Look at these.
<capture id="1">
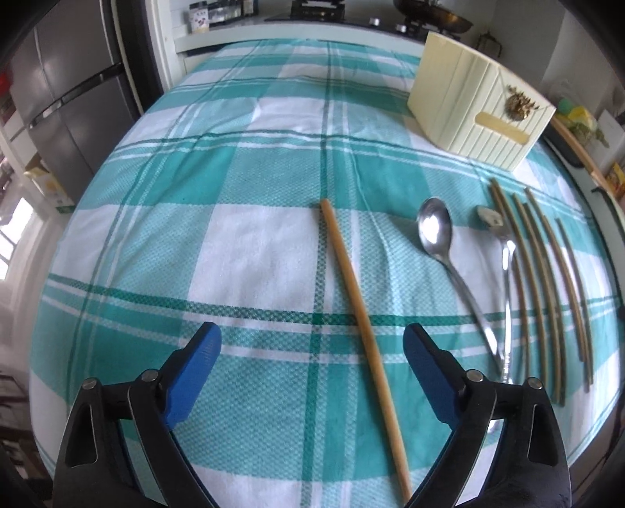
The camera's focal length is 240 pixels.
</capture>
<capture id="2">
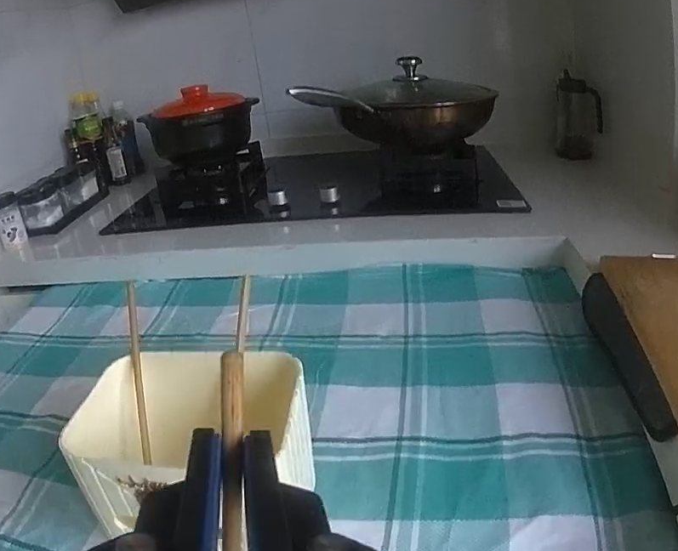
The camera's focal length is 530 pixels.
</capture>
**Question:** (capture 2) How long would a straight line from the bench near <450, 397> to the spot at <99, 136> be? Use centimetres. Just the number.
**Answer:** 106.3

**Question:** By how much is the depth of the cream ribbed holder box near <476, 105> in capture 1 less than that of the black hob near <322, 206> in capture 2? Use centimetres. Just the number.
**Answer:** 71.7

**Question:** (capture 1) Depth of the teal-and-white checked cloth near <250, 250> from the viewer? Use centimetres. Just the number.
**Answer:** 15.1

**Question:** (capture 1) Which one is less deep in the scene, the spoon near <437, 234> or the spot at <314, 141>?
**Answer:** spoon near <437, 234>

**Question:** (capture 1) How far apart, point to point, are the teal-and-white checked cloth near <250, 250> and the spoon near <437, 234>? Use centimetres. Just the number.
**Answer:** 12.6

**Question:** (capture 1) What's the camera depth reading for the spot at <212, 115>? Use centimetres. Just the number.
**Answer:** 22.9

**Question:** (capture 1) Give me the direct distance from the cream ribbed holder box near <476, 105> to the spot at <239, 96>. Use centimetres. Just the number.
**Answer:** 28.0

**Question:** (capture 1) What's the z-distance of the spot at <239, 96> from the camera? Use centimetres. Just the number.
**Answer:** 25.3

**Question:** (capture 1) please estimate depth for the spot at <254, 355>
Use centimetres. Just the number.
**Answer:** 12.1

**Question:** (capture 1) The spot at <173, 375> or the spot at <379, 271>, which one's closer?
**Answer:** spot at <173, 375>

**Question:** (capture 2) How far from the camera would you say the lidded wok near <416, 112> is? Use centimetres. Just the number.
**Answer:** 83.3

